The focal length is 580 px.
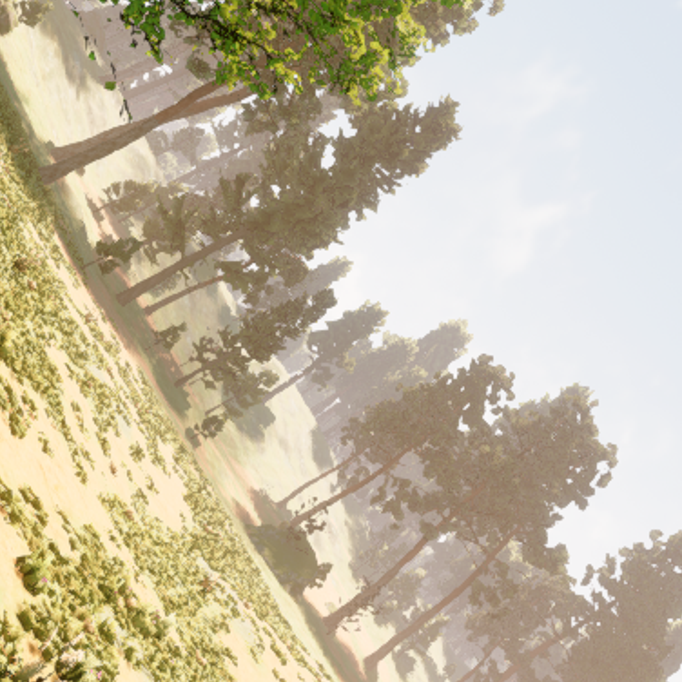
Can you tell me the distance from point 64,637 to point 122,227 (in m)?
67.2

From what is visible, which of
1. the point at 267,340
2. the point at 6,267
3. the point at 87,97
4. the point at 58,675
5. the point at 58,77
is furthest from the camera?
the point at 87,97

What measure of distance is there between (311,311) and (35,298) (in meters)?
35.4

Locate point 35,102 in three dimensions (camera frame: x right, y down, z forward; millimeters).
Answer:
(-22672, -17870, 44015)

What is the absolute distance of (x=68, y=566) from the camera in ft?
32.0

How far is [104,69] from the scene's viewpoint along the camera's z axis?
3147 inches

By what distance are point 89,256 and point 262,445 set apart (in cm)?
4374

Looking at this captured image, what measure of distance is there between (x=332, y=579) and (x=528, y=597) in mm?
25342

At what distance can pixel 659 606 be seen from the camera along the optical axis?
69.9 m

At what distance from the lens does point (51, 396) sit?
1563 cm

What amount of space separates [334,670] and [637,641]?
1748 inches

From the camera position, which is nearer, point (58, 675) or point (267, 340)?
point (58, 675)

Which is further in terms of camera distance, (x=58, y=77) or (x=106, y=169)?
(x=106, y=169)

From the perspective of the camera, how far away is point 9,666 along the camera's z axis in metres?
6.52

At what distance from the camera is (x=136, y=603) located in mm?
12720

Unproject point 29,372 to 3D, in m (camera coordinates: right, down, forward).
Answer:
(-7.48, 0.74, 14.42)

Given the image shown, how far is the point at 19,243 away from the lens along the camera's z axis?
18850 mm

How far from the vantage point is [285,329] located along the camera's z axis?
5396 cm

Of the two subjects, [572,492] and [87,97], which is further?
[87,97]

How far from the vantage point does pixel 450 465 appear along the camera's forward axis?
5800cm

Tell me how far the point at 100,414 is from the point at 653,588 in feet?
237

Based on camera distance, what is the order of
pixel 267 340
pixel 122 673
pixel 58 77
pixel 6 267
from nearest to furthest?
pixel 122 673 → pixel 6 267 → pixel 267 340 → pixel 58 77

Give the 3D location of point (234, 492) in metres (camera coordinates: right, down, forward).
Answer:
(-9.61, 13.83, 54.17)
